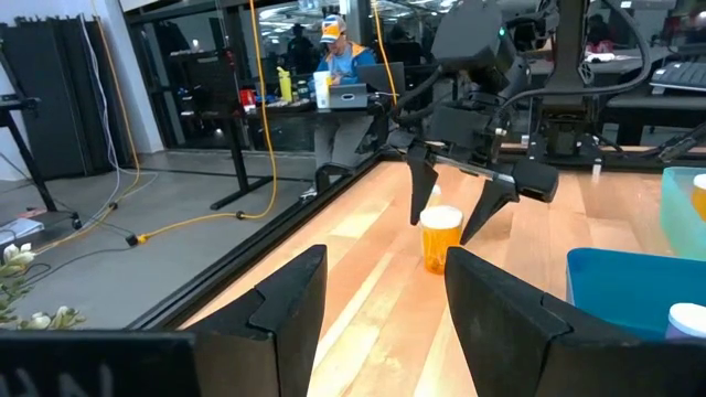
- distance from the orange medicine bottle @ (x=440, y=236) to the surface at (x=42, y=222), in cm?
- Roughly 353.9 cm
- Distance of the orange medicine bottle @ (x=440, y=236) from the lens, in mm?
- Roughly 384 mm
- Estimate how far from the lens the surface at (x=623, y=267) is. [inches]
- Roughly 11.4 in
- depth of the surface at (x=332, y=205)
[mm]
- Roughly 606 mm
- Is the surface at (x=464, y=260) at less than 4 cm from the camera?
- No
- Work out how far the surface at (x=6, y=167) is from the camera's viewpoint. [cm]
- Roughly 391.7 cm
